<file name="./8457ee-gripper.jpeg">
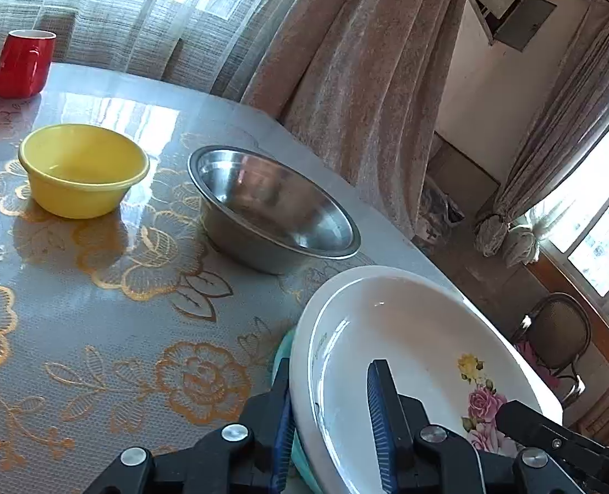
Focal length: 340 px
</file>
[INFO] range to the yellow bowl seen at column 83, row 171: 258 millimeters
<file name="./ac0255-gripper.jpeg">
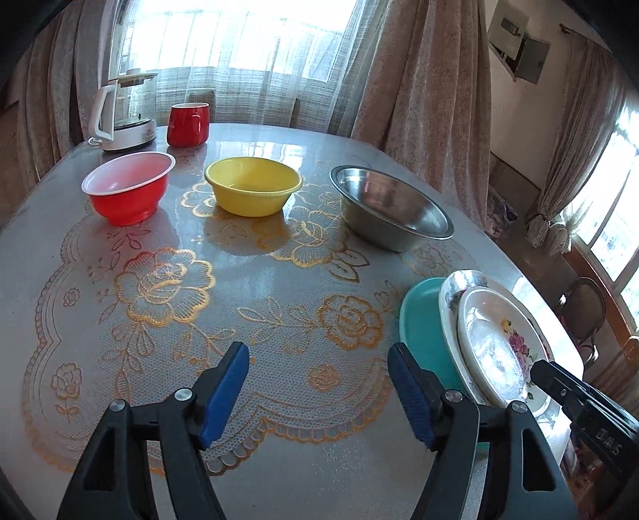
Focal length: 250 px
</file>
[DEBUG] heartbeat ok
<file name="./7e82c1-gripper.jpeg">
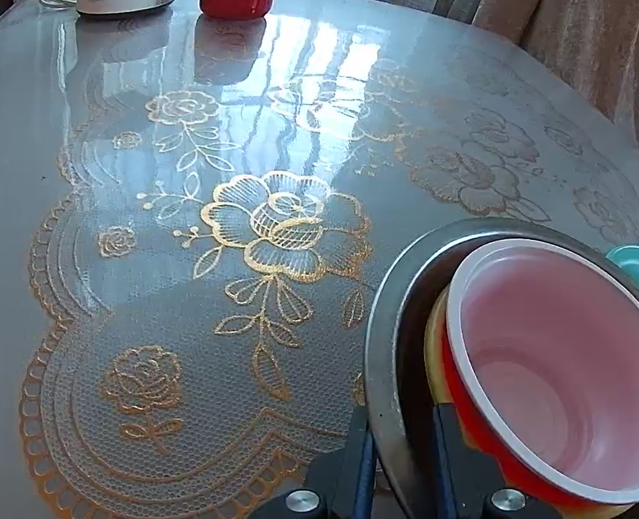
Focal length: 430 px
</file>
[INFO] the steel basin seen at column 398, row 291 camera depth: 139 millimeters
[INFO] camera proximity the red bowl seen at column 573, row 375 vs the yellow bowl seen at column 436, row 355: the yellow bowl
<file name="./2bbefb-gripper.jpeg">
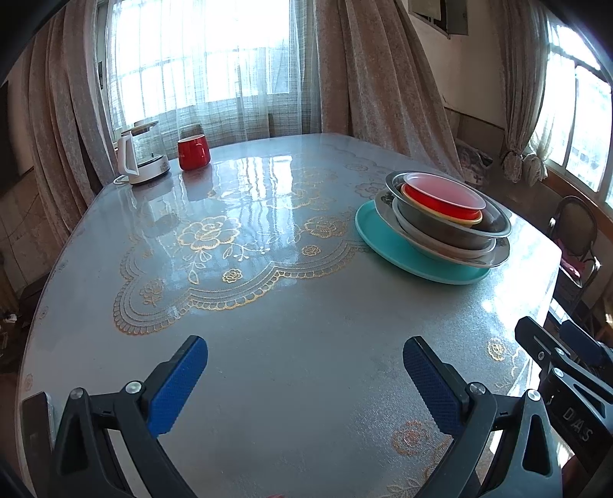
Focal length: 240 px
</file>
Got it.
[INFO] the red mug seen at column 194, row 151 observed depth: 513 millimeters
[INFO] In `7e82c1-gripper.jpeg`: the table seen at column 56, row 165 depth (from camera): 229 millimeters
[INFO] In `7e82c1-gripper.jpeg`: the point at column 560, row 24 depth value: 824 millimeters
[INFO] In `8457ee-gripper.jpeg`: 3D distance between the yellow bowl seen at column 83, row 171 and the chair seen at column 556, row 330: 2289 millimeters
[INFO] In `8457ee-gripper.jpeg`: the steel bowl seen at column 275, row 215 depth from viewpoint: 356 millimeters
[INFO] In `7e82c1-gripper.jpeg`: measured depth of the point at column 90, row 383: 148 millimeters
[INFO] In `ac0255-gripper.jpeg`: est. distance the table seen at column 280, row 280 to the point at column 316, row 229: 98 millimeters
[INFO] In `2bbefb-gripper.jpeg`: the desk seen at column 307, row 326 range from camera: 195 millimeters
